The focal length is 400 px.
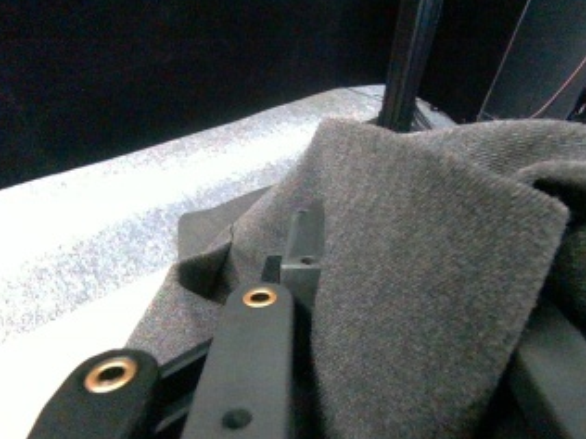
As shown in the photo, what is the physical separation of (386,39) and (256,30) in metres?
0.482

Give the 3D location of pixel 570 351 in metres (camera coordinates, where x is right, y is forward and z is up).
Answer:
(0.043, 0.058, -0.020)

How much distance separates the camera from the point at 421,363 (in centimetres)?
6.4

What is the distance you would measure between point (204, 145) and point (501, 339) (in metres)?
1.336

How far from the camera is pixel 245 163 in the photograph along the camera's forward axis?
1.304 m

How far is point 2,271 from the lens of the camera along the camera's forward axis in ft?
3.318

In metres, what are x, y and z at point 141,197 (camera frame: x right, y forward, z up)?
(-0.426, 1.182, 0.063)

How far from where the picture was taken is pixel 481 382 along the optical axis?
2.32 inches

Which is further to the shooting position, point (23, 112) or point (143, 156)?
point (143, 156)

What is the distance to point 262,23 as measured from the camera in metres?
1.085

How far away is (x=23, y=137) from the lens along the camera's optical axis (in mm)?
996

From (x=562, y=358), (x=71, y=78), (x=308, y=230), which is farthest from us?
(x=71, y=78)

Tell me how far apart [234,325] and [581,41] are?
4.115 ft

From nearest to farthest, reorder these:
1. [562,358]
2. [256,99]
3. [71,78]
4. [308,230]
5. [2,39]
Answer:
1. [562,358]
2. [308,230]
3. [2,39]
4. [71,78]
5. [256,99]

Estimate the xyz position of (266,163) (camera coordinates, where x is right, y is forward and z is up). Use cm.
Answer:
(-8.4, 132.1, 18.1)

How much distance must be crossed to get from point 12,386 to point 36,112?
0.863m

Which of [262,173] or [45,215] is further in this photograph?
[262,173]

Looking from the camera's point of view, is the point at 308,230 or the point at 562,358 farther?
the point at 308,230

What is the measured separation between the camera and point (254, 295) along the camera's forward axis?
8.0 centimetres

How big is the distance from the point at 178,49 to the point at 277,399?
3.626 feet

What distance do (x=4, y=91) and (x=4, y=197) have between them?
1.108 ft

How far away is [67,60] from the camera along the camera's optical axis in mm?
923

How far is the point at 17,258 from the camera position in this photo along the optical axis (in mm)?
1035
